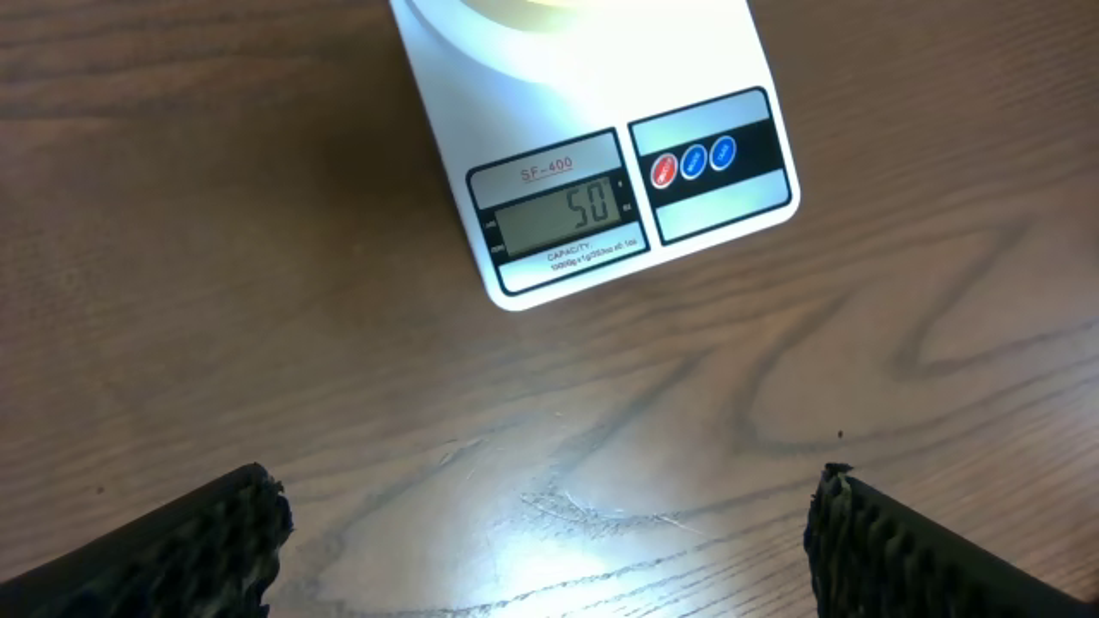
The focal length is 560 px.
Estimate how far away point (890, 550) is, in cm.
7.7
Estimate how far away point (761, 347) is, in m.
0.269
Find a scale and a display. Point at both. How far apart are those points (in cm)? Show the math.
Scale: pixel (601, 102), depth ≈ 23.7 cm
Display: pixel (574, 212), depth ≈ 23.8 cm
Gap across the image ≈ 4.8 cm
Depth gap = 23.8 - 23.7 = 0.1 cm
Distance = sqrt(gap across the image^2 + depth gap^2) = sqrt(4.8^2 + 0.1^2) = 4.8 cm
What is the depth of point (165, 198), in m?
0.231
